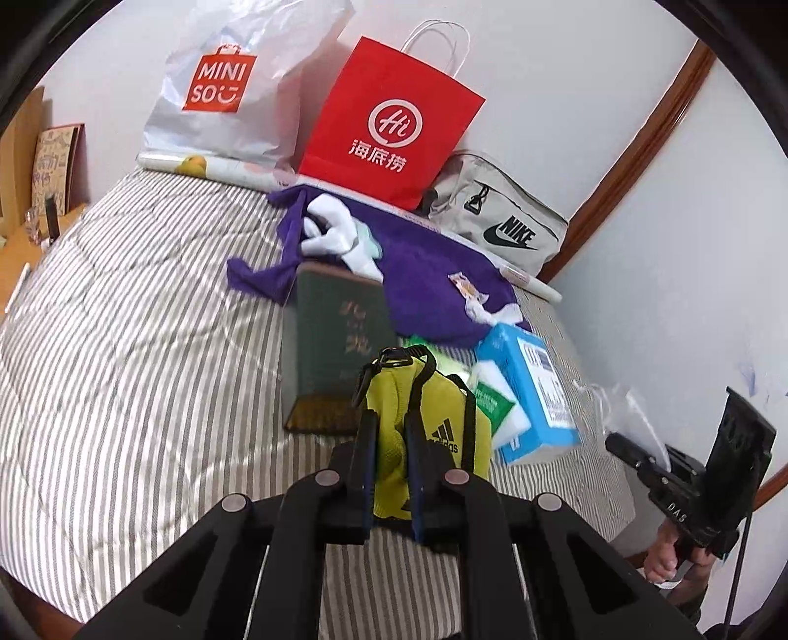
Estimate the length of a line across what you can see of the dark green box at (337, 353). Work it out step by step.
Physical size ~ 13.1 cm
Opposite edges: (331, 436), (345, 270)
Apparent size = sqrt((345 - 331)**2 + (436 - 270)**2) = 167 px
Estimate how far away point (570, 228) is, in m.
0.72
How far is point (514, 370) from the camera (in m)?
0.30
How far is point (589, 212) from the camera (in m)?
0.66
